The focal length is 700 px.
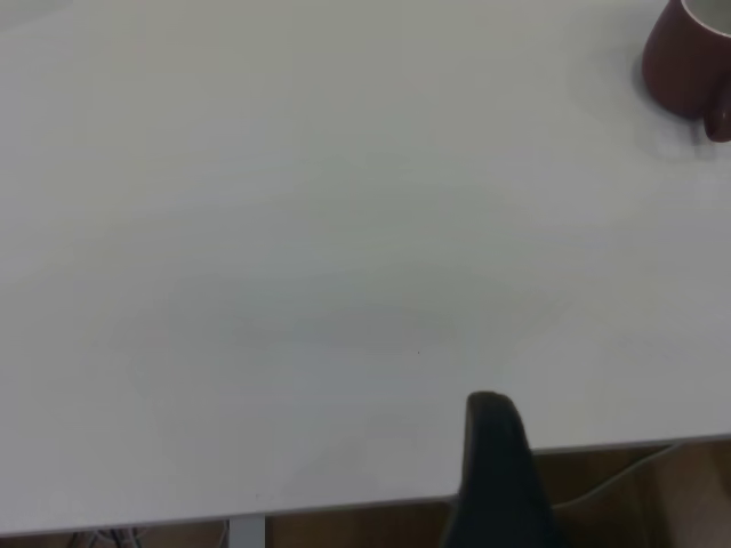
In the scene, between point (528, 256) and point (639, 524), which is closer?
point (528, 256)

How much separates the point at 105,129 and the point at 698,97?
0.438m

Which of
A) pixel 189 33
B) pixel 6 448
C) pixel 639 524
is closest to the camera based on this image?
pixel 6 448

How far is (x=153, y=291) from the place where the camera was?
0.488 metres

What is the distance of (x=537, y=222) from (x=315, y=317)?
17.1 centimetres

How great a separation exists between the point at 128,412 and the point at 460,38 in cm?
38.2

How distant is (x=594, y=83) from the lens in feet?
1.788

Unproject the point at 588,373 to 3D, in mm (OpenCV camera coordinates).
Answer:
(138, 59, 449)

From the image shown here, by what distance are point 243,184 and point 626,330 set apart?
0.948ft

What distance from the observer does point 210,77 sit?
56.7 cm

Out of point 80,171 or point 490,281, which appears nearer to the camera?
point 490,281

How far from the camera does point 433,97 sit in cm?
54.8

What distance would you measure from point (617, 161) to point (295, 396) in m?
0.288

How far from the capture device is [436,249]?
49.2 cm

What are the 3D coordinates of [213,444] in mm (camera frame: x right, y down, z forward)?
(-101, 102, 442)

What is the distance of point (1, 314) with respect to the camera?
19.15 inches

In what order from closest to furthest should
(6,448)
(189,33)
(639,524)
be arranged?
(6,448) < (189,33) < (639,524)

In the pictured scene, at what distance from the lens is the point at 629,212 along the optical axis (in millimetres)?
496

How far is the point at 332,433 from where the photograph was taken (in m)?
0.441

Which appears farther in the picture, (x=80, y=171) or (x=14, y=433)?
(x=80, y=171)

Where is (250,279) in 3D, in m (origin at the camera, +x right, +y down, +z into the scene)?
(-0.086, -0.002, 0.489)

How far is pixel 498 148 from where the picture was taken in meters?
0.525

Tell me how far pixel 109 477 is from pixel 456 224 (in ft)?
0.928
